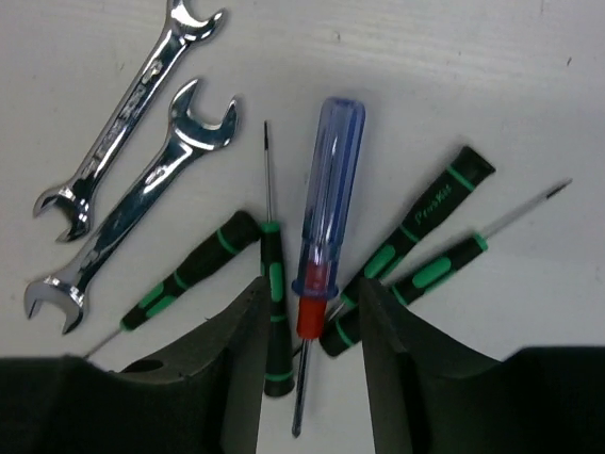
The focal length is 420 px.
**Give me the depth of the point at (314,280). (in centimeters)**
20.6

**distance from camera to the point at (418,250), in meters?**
0.212

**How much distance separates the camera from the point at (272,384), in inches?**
9.0

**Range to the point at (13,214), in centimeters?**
22.6

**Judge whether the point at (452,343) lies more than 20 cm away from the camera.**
no

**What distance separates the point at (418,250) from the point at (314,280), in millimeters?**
55

